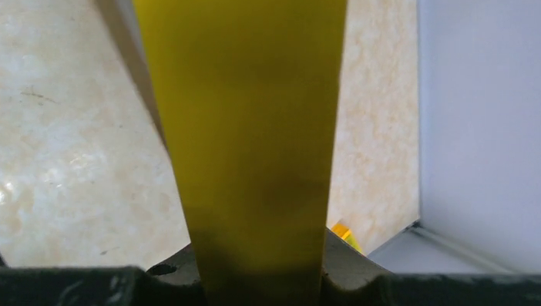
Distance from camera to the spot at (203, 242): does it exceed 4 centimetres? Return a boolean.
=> True
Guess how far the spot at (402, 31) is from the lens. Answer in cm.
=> 59.7
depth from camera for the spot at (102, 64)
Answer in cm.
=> 36.5
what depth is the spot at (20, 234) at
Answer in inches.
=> 14.4
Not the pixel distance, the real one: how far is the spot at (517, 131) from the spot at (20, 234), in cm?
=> 73.0
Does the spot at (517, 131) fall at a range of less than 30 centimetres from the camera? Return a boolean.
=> False
